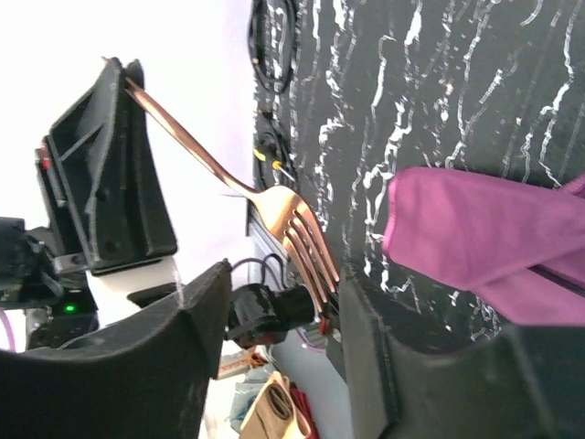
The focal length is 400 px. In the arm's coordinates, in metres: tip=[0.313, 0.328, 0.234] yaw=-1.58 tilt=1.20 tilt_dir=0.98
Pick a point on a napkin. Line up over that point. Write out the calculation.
Napkin: pixel (500, 229)
Spot straight below the gripper: (573, 209)
Gap right in the picture ≈ -0.048 m
Gap up in the picture ≈ -0.028 m
Picture right, in the arm's axes = (cos(yaw), sin(yaw)) = (cos(-1.58), sin(-1.58)) = (-0.009, -1.000)
Picture up, in the arm's axes = (-sin(yaw), cos(yaw)) = (1.000, -0.009)
Move = gap right * picture right + gap up * picture up = -0.048 * (-0.009, -1.000) + (-0.028) * (1.000, -0.009) = (-0.028, 0.048) m
Target = tip + move = (0.313, 0.328) + (-0.028, 0.048) = (0.285, 0.376) m
Distance to move = sqrt((-0.028)^2 + 0.048^2) = 0.056 m
Lined up to begin with (within 0.02 m)? 0.056 >= 0.02, so no
